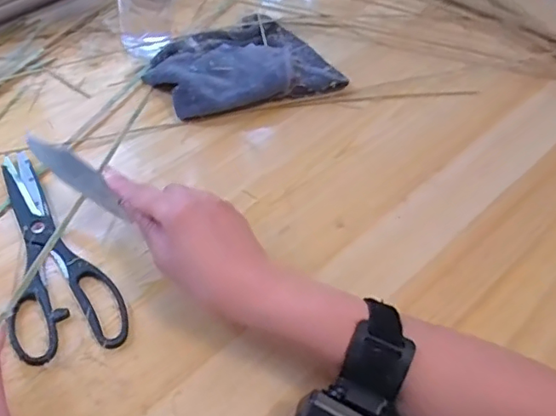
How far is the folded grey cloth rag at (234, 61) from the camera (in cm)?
58.4
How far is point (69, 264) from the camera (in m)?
0.451
